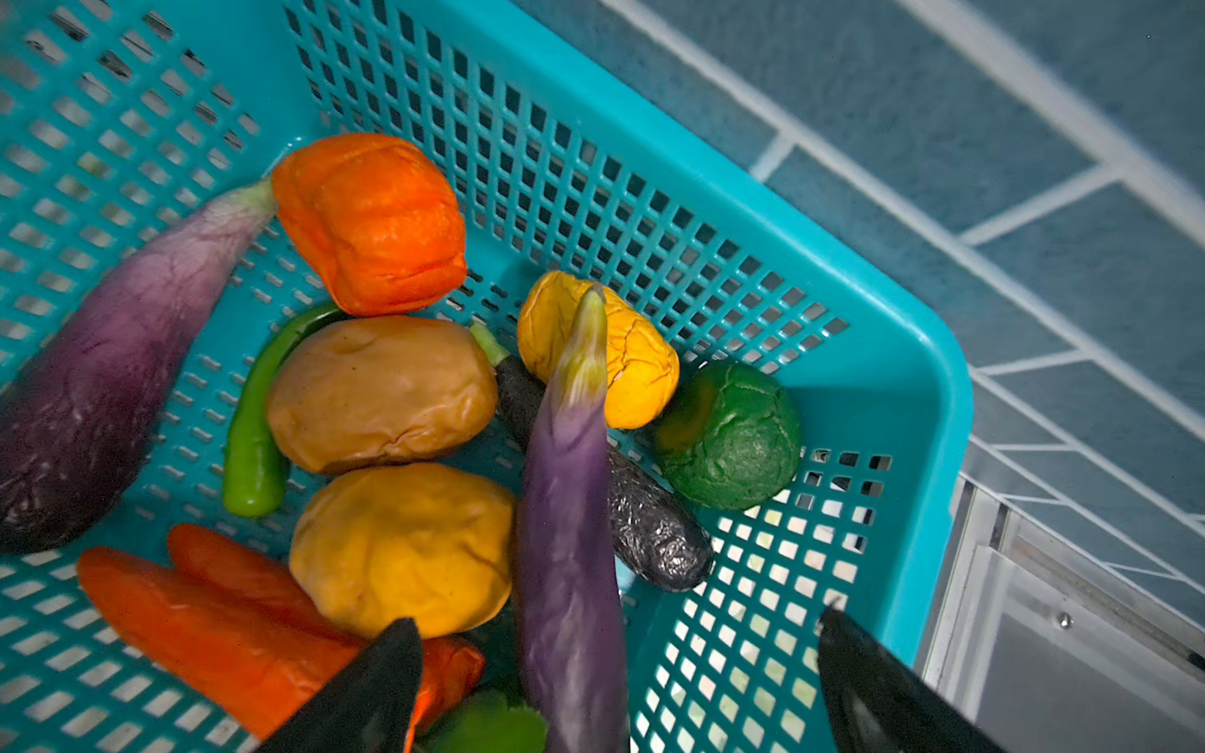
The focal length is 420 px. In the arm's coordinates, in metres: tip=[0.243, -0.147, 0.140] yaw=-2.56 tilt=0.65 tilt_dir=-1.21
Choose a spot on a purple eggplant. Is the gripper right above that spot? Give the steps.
Purple eggplant: at (567, 592)
Spot straight below the gripper: (577, 567)
Error right in the image ≈ -0.004 m
Error up in the image ≈ -0.008 m
Image right, in the arm's axes = (cos(yaw), sin(yaw)) = (cos(-2.56), sin(-2.56)) = (-0.836, -0.549)
Image up, in the arm's axes = (-sin(yaw), cos(yaw)) = (0.549, -0.836)
Move = error right × image right + error up × image up = -0.004 × (-0.836, -0.549) + (-0.008) × (0.549, -0.836) = (-0.001, 0.009) m
Goal = tip + move = (0.243, -0.147) + (-0.001, 0.009) = (0.242, -0.138) m
Distance to move = √((-0.001)² + 0.009²) = 0.009 m
Lined up (within 0.02 m)? 0.009 < 0.02, so yes
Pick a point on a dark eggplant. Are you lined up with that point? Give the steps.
Dark eggplant: at (659, 537)
Spot straight below the gripper: (577, 567)
Error right in the image ≈ 0.038 m
Error up in the image ≈ 0.006 m
Image right, in the arm's axes = (cos(yaw), sin(yaw)) = (cos(-2.56), sin(-2.56)) = (-0.836, -0.549)
Image up, in the arm's axes = (-sin(yaw), cos(yaw)) = (0.549, -0.836)
Move = error right × image right + error up × image up = 0.038 × (-0.836, -0.549) + 0.006 × (0.549, -0.836) = (-0.028, -0.026) m
Goal = tip + move = (0.243, -0.147) + (-0.028, -0.026) = (0.215, -0.173) m
Distance to move = √((-0.028)² + (-0.026)²) = 0.038 m
Lined up (within 0.02 m)? 0.038 ≥ 0.02, so no
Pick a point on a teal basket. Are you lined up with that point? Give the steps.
Teal basket: at (157, 100)
Spot straight below the gripper: (577, 567)
Error right in the image ≈ -0.171 m
Error up in the image ≈ 0.173 m
Image right, in the arm's axes = (cos(yaw), sin(yaw)) = (cos(-2.56), sin(-2.56)) = (-0.836, -0.549)
Image up, in the arm's axes = (-sin(yaw), cos(yaw)) = (0.549, -0.836)
Move = error right × image right + error up × image up = -0.171 × (-0.836, -0.549) + 0.173 × (0.549, -0.836) = (0.238, -0.051) m
Goal = tip + move = (0.243, -0.147) + (0.238, -0.051) = (0.481, -0.198) m
Distance to move = √(0.238² + (-0.051)²) = 0.243 m
Lined up (within 0.02 m)? 0.243 ≥ 0.02, so no
